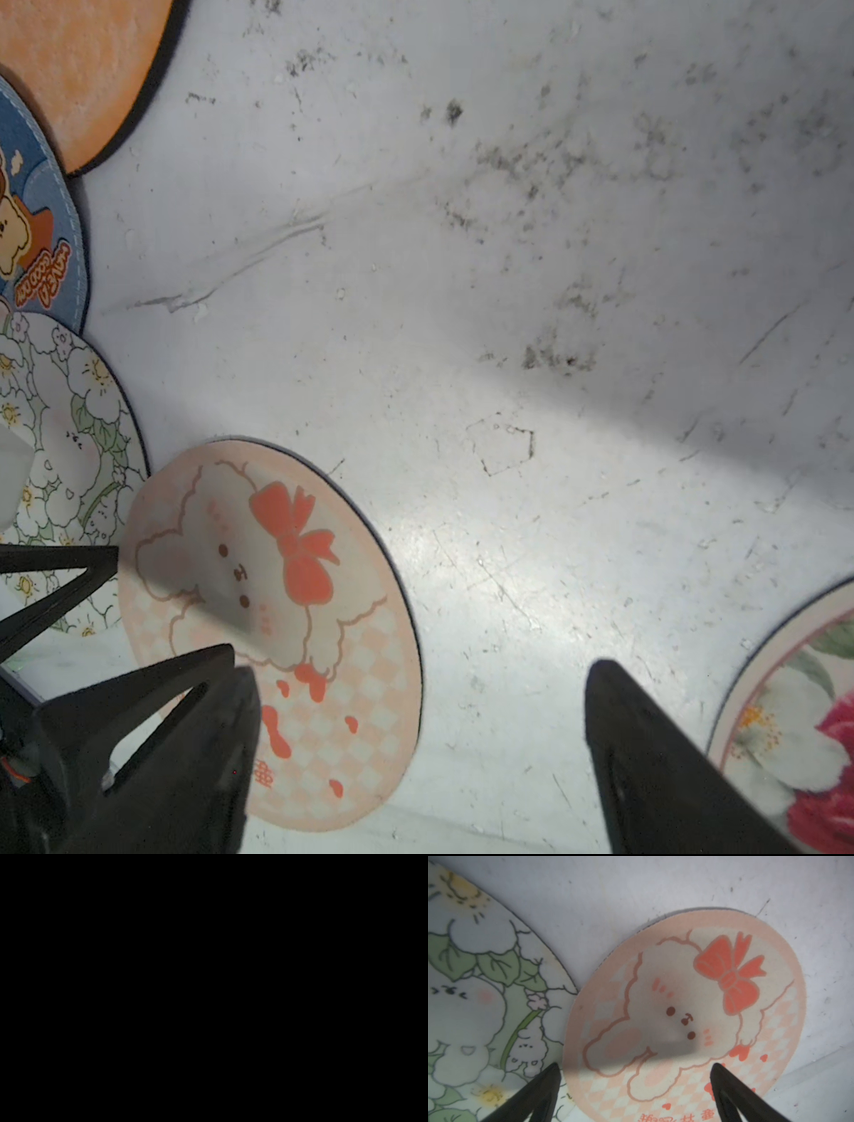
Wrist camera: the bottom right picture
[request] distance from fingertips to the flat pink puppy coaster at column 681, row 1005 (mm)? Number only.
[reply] 48
